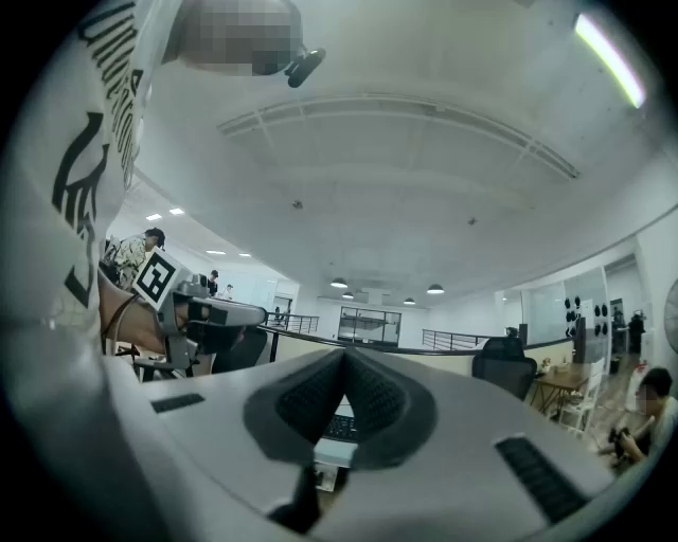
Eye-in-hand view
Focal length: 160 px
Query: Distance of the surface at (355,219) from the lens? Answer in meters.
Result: 3.69 meters
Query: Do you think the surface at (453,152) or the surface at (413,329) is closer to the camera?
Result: the surface at (453,152)
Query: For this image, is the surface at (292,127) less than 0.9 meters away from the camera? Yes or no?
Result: no
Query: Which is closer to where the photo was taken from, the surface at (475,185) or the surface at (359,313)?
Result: the surface at (475,185)
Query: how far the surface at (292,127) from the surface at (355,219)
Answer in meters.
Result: 2.31 meters
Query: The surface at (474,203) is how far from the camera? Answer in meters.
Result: 2.57 meters
